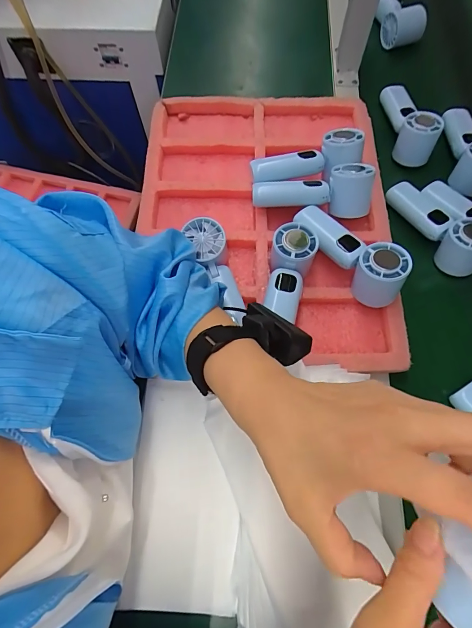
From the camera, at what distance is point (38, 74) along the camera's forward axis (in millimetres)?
696

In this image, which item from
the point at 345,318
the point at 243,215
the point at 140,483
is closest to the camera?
the point at 140,483

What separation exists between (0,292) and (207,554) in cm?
33.0

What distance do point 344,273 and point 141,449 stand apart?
12.25 inches

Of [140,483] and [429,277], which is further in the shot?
[429,277]

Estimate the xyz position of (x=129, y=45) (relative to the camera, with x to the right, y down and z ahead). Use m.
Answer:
(-0.192, -0.484, 0.615)

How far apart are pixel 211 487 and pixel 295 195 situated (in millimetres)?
359

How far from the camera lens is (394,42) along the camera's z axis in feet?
1.84

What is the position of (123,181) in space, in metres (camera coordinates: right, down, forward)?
(-0.292, -0.346, 0.886)

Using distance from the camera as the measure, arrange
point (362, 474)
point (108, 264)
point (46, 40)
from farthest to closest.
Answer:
point (46, 40), point (108, 264), point (362, 474)

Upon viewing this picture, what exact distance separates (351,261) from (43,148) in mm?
864

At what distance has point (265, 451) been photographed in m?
0.20

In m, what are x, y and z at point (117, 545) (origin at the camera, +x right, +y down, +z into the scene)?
(-0.098, 0.191, 0.280)

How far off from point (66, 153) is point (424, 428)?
97.6 cm

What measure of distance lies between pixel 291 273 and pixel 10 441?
0.30 m

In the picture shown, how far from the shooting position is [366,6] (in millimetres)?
474

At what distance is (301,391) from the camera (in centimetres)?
21.7

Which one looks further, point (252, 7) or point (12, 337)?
point (252, 7)

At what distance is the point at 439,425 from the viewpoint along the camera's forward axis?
0.555ft

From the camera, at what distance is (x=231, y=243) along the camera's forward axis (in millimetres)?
447

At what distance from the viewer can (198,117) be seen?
1.754ft

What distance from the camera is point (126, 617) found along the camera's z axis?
1.063 ft
